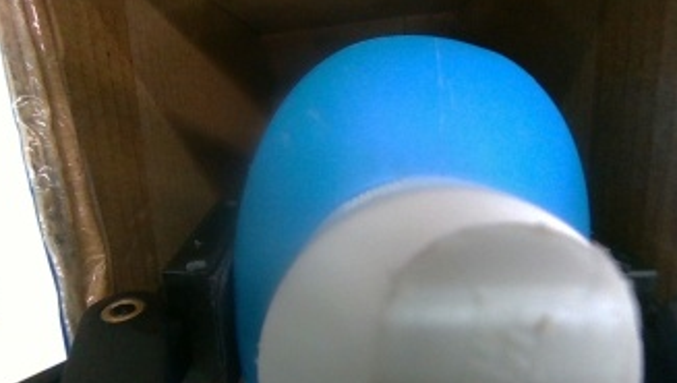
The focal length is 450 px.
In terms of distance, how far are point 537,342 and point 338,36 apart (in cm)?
20.2

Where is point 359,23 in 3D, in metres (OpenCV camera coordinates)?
(0.010, -0.085, 0.228)

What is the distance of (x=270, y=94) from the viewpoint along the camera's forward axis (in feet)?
0.740

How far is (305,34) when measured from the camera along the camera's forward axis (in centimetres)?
22.9

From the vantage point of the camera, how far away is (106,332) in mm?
68

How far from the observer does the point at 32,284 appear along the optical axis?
0.885 ft

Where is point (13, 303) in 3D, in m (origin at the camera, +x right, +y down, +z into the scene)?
(-0.198, 0.068, 0.273)

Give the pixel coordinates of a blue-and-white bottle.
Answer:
(410, 255)

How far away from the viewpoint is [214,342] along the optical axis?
0.255 ft

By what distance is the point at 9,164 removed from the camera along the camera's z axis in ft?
0.835

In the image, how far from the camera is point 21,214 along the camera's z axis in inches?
10.27

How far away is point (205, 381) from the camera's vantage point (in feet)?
0.260
